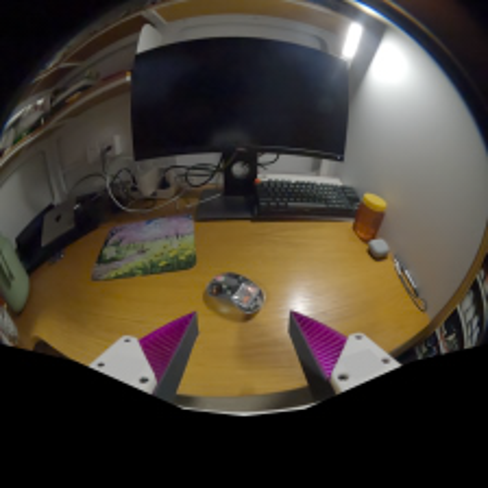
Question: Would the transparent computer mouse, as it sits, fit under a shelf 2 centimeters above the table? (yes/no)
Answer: no

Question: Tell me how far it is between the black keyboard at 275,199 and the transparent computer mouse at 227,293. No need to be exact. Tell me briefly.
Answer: Roughly 30 centimeters.

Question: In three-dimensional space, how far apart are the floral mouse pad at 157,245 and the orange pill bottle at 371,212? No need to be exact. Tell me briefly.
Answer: Straight line: 55 centimeters.

